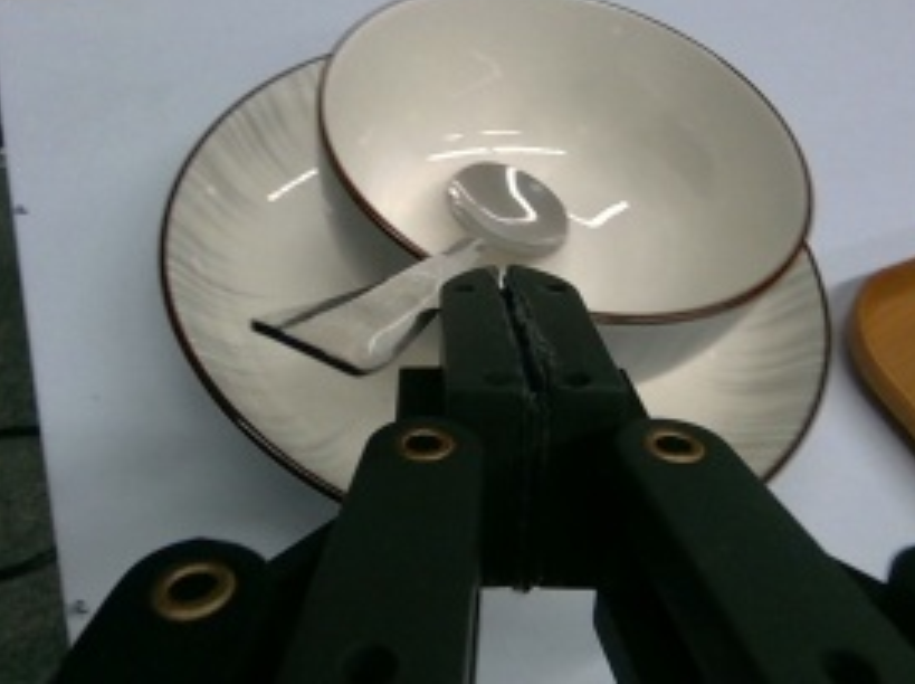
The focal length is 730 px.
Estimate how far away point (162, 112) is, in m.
0.260
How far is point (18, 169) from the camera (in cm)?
23.4
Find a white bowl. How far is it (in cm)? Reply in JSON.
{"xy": [531, 78], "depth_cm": 21.1}
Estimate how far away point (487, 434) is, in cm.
8.1
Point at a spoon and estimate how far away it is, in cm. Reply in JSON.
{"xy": [501, 196], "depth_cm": 20.3}
